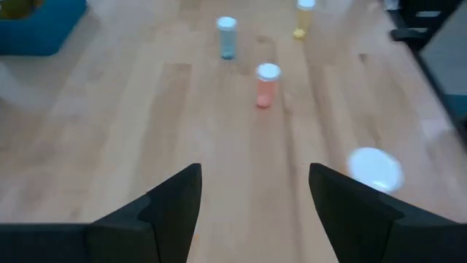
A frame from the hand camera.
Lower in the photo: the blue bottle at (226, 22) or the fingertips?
The fingertips
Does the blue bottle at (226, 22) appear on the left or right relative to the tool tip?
left
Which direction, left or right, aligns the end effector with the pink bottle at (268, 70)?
right
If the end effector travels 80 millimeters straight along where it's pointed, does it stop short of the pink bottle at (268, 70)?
Yes
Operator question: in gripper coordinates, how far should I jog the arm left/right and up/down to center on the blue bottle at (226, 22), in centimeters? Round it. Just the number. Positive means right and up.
-2, 9
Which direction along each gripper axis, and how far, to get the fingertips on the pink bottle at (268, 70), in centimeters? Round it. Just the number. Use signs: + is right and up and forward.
3, 3, 20
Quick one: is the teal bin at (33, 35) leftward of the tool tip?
Yes
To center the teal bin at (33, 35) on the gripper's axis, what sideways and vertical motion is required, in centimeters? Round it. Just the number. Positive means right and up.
-32, 7
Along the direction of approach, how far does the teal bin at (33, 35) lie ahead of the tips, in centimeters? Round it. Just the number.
29
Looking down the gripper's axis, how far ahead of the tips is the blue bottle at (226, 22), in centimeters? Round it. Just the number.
28
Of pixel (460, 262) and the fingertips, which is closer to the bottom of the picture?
Pixel (460, 262)
